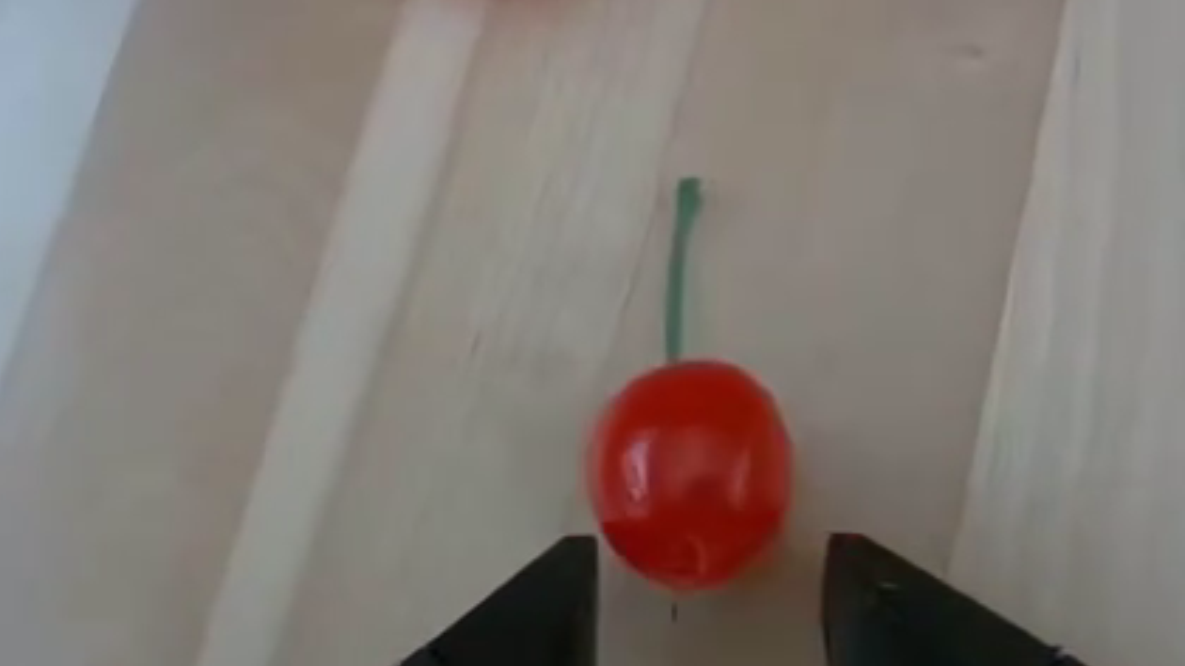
The red cherry width? Use a full sentence. -> The span of the red cherry from edge to edge is 2 cm.
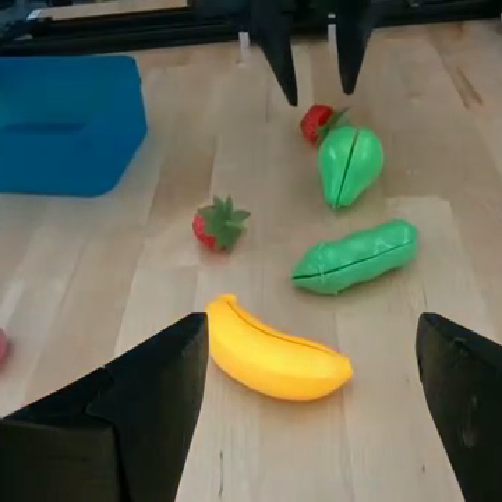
The small red toy strawberry at pixel (219, 218) width? Use a full sentence. -> The span of the small red toy strawberry at pixel (219, 218) from edge to edge is 3 cm.
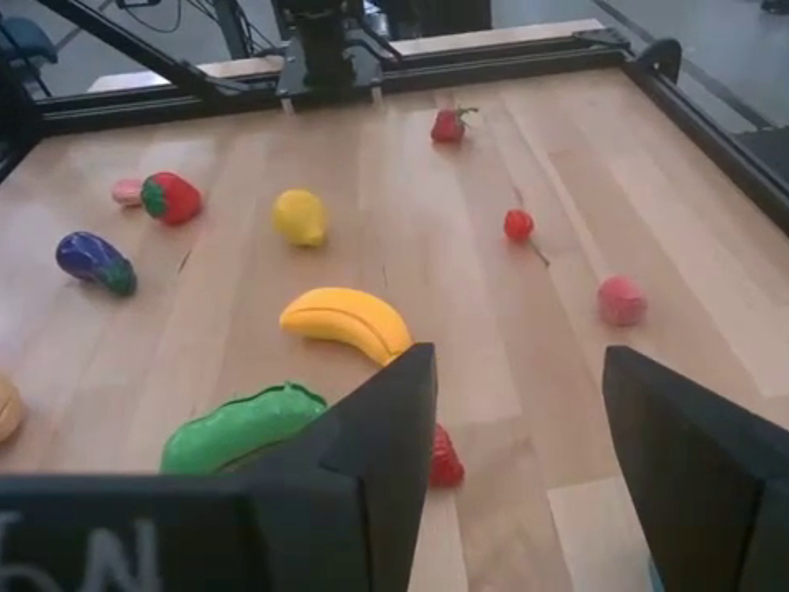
The yellow lemon at pixel (298, 212) width? Use a full sentence. -> The span of the yellow lemon at pixel (298, 212) from edge to edge is 4 cm.
